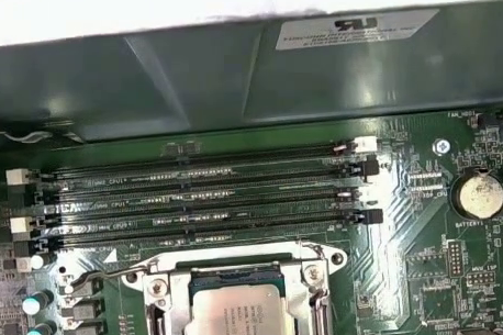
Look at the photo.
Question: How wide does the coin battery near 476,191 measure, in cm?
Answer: 2.4 centimeters

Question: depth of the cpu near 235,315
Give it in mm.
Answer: 194 millimeters

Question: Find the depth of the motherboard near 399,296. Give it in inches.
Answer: 8.0 inches

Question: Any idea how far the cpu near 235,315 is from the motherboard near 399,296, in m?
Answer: 0.077 meters

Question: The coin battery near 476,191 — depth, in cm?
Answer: 19.5 centimeters

